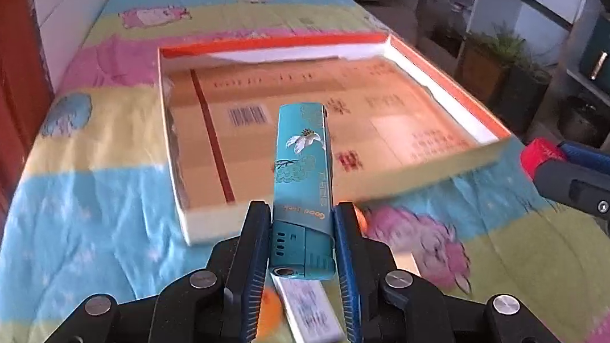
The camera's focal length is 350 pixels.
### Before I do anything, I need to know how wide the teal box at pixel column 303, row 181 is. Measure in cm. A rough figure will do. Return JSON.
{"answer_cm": 2}

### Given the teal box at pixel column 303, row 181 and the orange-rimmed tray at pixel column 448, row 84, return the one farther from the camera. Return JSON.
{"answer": "orange-rimmed tray"}

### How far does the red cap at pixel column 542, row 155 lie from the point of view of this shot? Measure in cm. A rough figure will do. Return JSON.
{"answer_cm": 14}

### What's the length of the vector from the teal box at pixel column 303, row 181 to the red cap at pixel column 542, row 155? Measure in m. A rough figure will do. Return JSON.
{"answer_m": 0.12}

